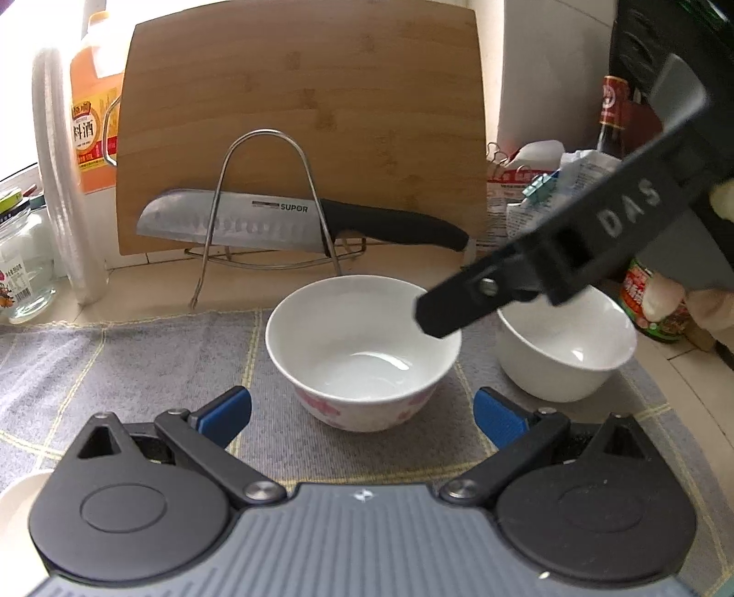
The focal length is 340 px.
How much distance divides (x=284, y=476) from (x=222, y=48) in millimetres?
346

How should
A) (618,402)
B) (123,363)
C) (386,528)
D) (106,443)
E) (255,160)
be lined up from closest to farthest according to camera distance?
(386,528)
(106,443)
(618,402)
(123,363)
(255,160)

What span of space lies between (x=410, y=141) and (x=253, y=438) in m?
0.265

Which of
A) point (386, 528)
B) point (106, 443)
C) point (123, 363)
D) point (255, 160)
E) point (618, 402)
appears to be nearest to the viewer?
point (386, 528)

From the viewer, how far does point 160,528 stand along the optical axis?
0.038 m

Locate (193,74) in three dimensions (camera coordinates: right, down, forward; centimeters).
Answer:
(-15.7, -21.4, 22.6)

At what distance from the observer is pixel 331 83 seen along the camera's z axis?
0.250 metres

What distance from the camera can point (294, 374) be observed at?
0.194m

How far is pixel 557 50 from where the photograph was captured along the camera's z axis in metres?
0.280

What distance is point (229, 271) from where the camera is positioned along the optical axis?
0.341 metres

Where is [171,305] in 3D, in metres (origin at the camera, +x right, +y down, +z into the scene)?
(-0.187, -0.002, 0.290)

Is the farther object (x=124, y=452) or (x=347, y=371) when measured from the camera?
(x=347, y=371)

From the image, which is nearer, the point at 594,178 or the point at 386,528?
the point at 386,528

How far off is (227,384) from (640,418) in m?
0.307

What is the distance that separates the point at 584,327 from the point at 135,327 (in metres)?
0.385

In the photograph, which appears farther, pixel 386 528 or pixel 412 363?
pixel 412 363

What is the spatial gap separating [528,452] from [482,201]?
275mm

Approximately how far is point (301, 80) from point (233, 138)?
0.260ft

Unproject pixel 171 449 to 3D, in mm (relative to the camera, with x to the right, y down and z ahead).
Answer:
(-55, 41, 79)

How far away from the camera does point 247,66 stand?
9.19 inches

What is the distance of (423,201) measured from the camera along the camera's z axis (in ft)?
0.949

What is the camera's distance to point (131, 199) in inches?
9.82

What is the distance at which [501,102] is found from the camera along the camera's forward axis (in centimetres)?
32.6
